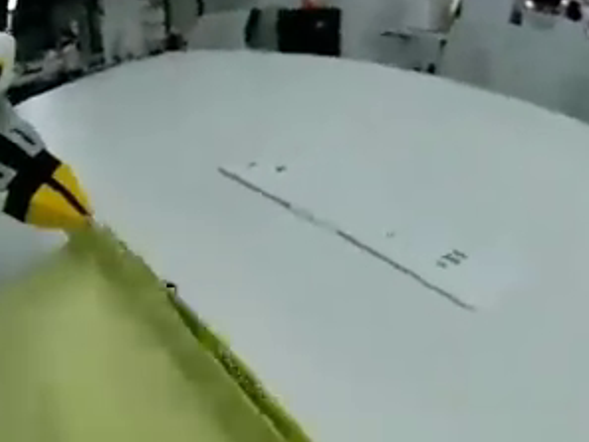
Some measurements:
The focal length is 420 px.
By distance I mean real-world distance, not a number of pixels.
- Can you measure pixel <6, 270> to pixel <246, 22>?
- Around 1459 mm
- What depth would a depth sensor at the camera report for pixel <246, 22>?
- Around 1519 mm
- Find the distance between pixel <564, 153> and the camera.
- Around 453 mm
